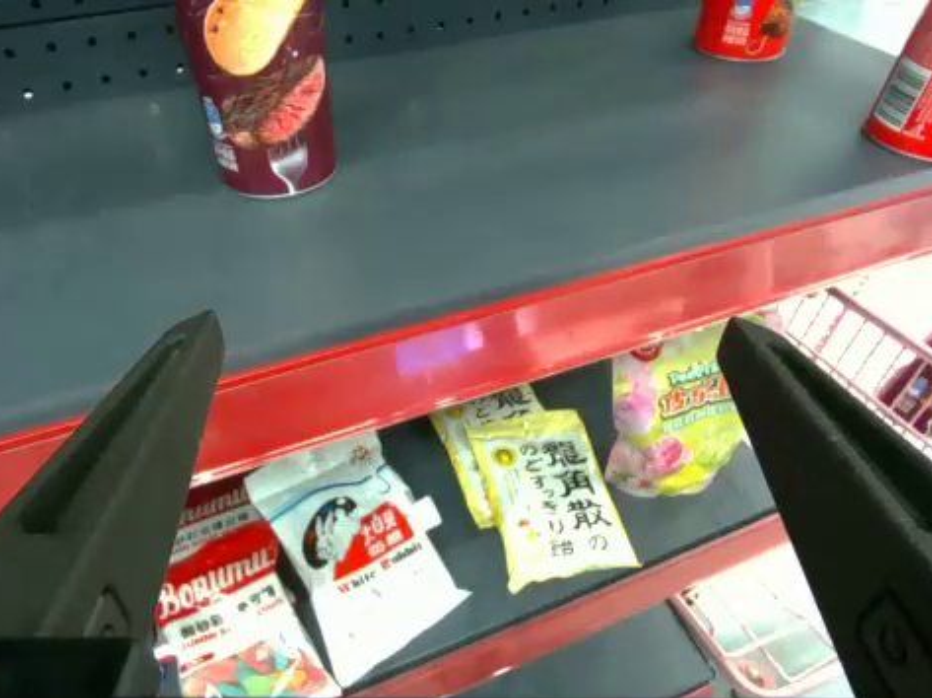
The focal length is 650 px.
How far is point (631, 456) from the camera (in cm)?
66.4
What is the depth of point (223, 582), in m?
0.579
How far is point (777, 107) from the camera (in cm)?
41.7
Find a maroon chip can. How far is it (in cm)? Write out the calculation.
Pixel: (255, 89)
Opposite edges: (201, 101), (330, 90)
Apparent span = √((330 - 201)² + (101 - 90)²) = 129 px
Real span ≈ 6.5 cm
Distance = focal length · real span / apparent span = 650 · 6.5 / 129 = 32.8 cm
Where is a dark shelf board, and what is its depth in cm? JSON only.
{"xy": [485, 235], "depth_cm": 31.6}
